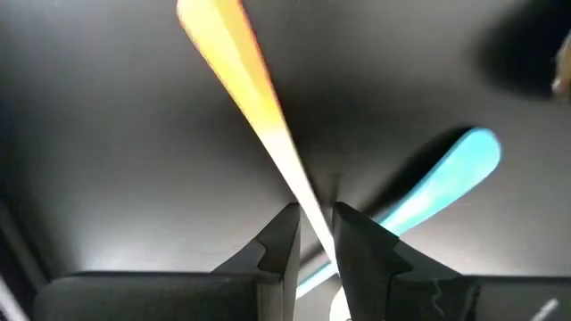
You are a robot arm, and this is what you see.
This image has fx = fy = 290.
lateral move to align with the light-blue spoon at (x=468, y=163) (inches) = 2.1 right
